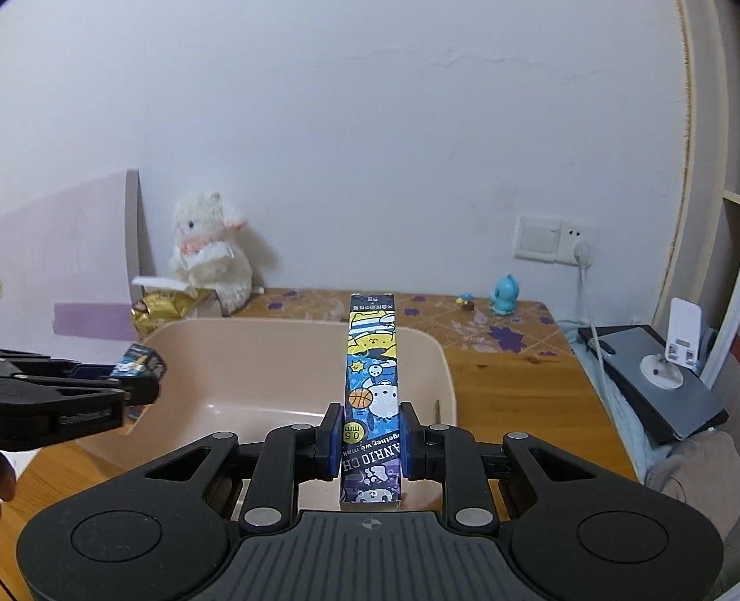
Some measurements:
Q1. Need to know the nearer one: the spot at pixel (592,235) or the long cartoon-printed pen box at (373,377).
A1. The long cartoon-printed pen box at (373,377).

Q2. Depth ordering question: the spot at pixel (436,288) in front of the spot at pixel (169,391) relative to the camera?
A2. No.

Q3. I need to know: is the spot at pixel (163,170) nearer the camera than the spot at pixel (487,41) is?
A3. No.

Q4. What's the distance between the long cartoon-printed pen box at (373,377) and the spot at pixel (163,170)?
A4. ~72.9 cm.

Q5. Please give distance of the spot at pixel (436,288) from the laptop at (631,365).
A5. ~40.5 cm.

